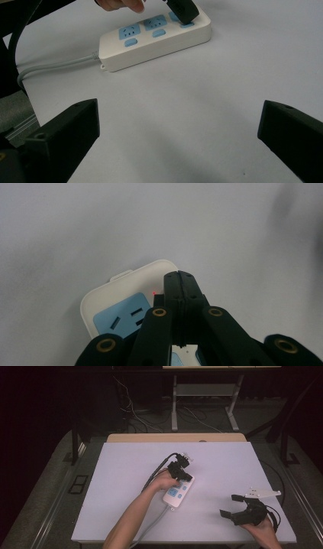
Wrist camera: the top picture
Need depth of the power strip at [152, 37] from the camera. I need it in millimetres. 231 mm
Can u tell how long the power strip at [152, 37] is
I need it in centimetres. 16.1 cm
